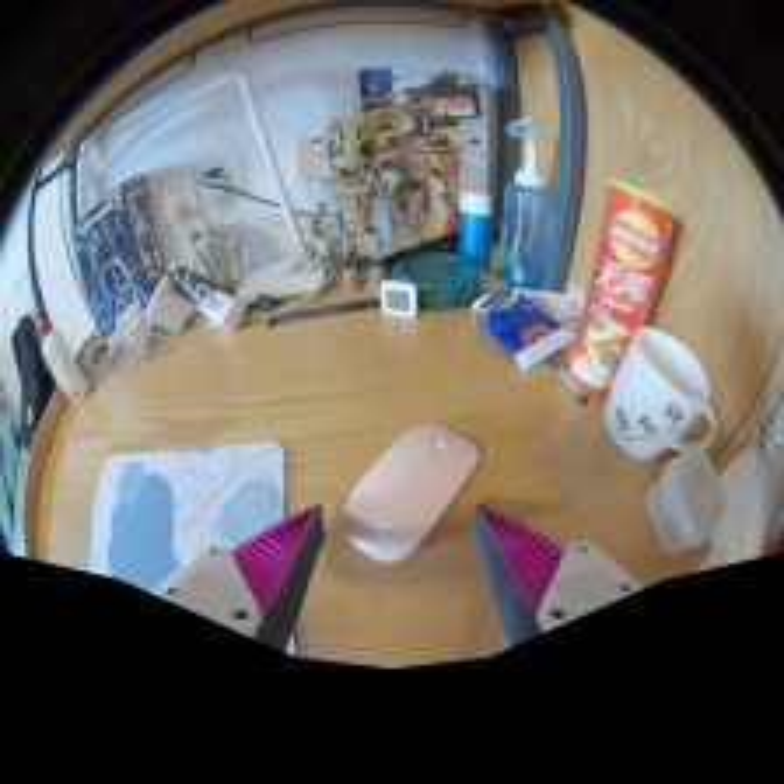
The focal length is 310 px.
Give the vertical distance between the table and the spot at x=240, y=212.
It's 13.6 centimeters up.

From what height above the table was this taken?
The camera is at 21.2 centimeters.

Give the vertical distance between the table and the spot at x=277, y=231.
Its height is 8.1 centimeters.

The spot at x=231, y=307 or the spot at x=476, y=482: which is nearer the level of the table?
It's the spot at x=476, y=482.

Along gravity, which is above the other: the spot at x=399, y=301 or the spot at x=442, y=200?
It's the spot at x=442, y=200.

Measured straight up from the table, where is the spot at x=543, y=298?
Its height is 2.1 centimeters.

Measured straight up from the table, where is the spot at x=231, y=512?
Its height is 0.0 centimeters.

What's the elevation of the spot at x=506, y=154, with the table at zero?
It's 20.9 centimeters up.

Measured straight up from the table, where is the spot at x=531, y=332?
Its height is 2.2 centimeters.

